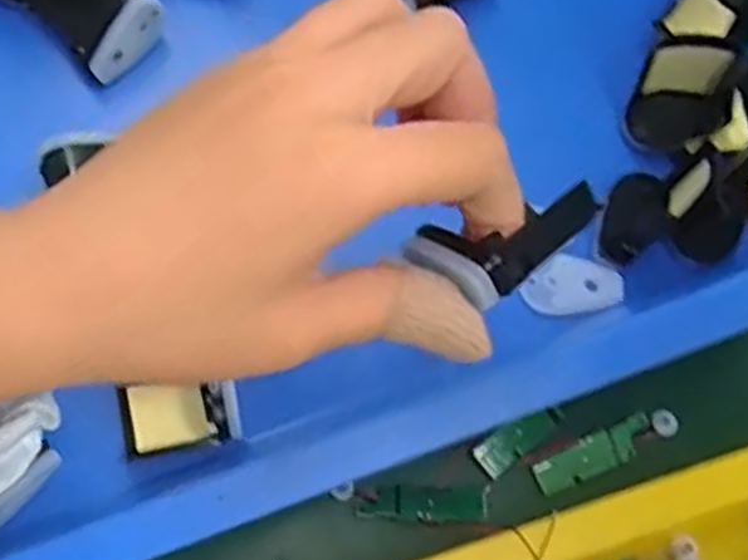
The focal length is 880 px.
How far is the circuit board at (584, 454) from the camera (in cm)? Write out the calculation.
Edges: (536, 485), (652, 427)
Actual size ≈ 4.5 cm
Size in the image = √((652 − 536)² + (485 − 427)²) = 130 px
Distance from the camera = focal length × actual size ÷ size in the image = 880 × 4.5 ÷ 130 = 30.5 cm
